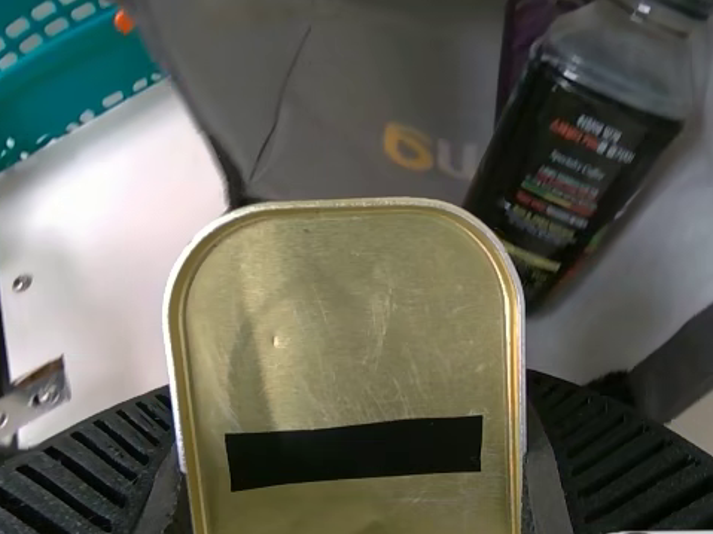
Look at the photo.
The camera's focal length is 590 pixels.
<question>I'd like the real length of the black strip at x=433, y=445, please. Reply in plain English.</question>
<answer>My estimate is 4 centimeters.</answer>
<question>Determine whether the black strip at x=433, y=445 or the bottle at x=622, y=79 is closer to the camera. Reply in plain English.</question>
<answer>The black strip, by the look of it.</answer>
<question>Which one is closer to the lens, the teal basket or the tin, in this image? Reply in plain English.</question>
<answer>The nearer one is the tin.</answer>
